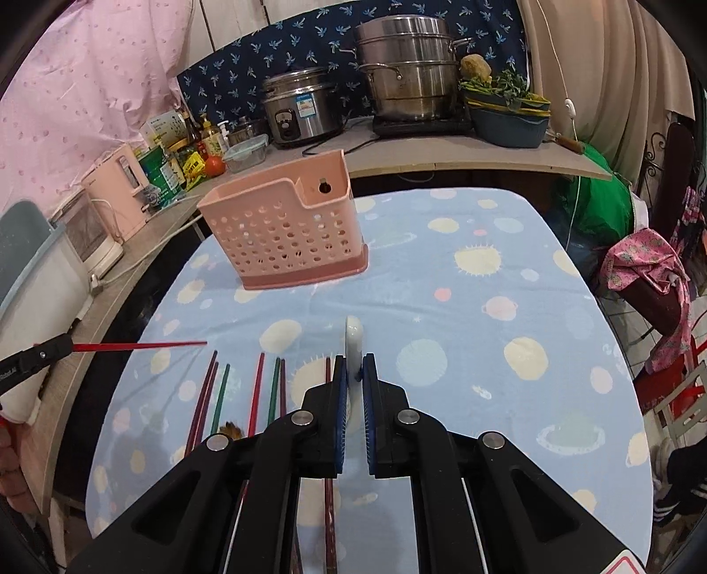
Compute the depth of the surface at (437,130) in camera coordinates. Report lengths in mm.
618 millimetres from the camera.
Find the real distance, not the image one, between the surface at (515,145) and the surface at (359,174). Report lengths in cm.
They're about 41.0 centimetres apart.
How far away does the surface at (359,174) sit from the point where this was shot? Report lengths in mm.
The camera is 530 millimetres from the surface at (359,174).
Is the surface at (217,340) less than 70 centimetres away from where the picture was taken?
Yes
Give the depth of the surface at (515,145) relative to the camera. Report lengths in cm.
51.9 centimetres from the camera.
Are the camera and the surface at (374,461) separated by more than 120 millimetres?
No
